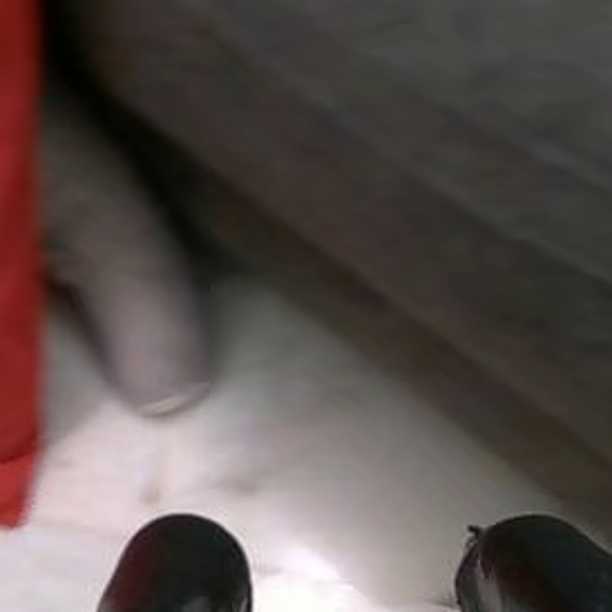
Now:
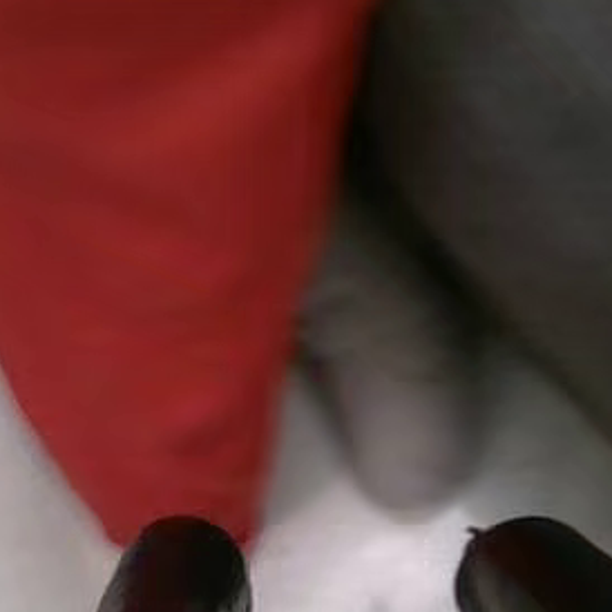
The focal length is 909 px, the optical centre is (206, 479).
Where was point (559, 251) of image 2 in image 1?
[198, 37]
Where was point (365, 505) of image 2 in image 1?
[134, 417]
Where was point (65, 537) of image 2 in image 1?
out of view
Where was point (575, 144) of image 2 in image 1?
out of view
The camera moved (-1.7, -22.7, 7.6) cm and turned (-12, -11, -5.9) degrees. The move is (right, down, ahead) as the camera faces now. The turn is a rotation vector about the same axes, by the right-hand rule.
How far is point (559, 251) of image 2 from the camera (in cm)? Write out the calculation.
Same point in image 1: (198, 37)
Lens distortion: small
With the camera's turn undone = (198, 37) rotated by (12, 11, 5.9) degrees = (451, -233)
Parallax in y = -233 - 251 = -484 px
Pixels from centre = -233 - 479 = -712 px
Depth = (focal length × move down - pixels from centre × move ahead) / parallax = (909 × (-22.7) - (-712) × 7.6) / (-484) = (-20634.3 - (-5411.2)) / (-484) = -15223.1 / (-484) = 31.5 cm
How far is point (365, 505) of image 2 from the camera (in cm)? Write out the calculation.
Same point in image 1: (134, 417)
Lens distortion: small
With the camera's turn undone = (134, 417) rotated by (12, 11, 5.9) degrees = (327, 221)
Parallax in y = 221 - 505 = -284 px
Pixels from centre = 221 - 479 = -258 px
Depth = (focal length × move down - pixels from centre × move ahead) / parallax = (909 × (-22.7) - (-258) × 7.6) / (-284) = (-20634.3 - (-1960.8)) / (-284) = -18673.5 / (-284) = 65.8 cm
